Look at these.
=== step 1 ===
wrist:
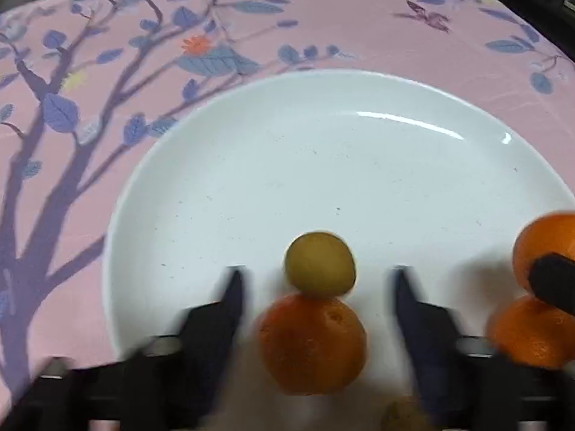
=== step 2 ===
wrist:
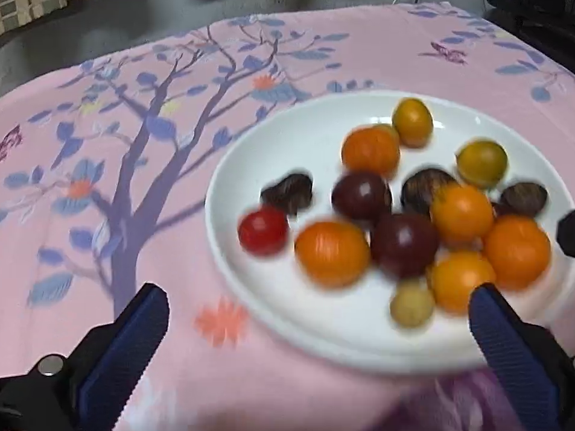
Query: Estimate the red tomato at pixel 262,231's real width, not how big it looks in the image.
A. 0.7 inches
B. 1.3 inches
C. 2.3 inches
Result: B. 1.3 inches
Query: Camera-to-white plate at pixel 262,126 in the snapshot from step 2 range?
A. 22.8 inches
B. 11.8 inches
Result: B. 11.8 inches
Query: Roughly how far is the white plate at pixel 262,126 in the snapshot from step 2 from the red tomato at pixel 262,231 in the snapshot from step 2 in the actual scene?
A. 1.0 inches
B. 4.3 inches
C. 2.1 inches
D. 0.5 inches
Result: B. 4.3 inches
